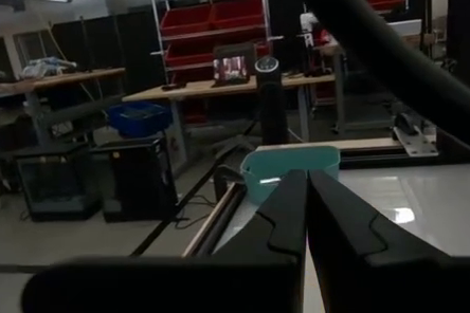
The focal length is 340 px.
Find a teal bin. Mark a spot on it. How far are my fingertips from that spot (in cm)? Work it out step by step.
Where the fingertips would meet: at (304, 185), depth ≈ 11.0 cm
Teal bin: at (268, 164), depth ≈ 59.9 cm
Ahead = object depth - fingertip depth = 59.9 - 11.0 = 48.9 cm
Right of the fingertips ≈ -1.7 cm
Down from the fingertips ≈ 4.8 cm
Distance = √(ahead² + right² + down²) = √(48.9² + (-1.7)² + 4.8²) = 49.2 cm
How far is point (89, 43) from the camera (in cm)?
402.0
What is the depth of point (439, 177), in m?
0.549
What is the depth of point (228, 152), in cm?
348.9
